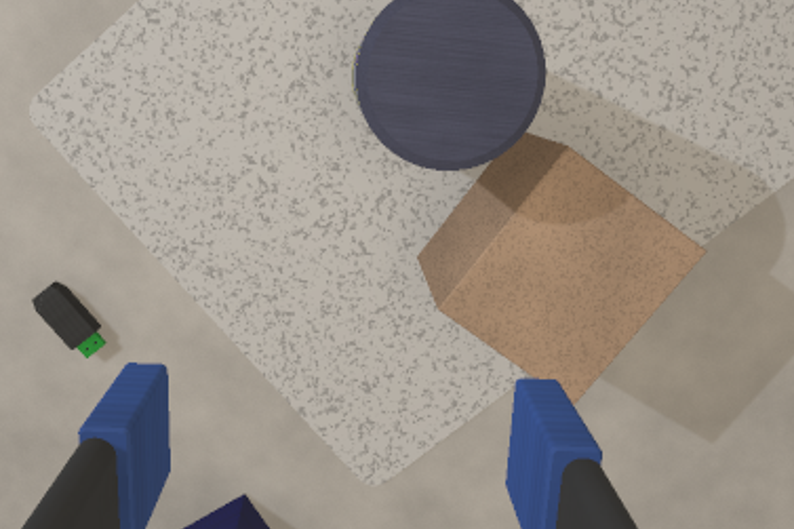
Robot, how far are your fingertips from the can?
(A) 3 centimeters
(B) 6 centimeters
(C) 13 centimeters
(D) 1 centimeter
C
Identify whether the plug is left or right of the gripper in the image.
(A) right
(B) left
B
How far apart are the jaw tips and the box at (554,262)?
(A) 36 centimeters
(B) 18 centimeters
B
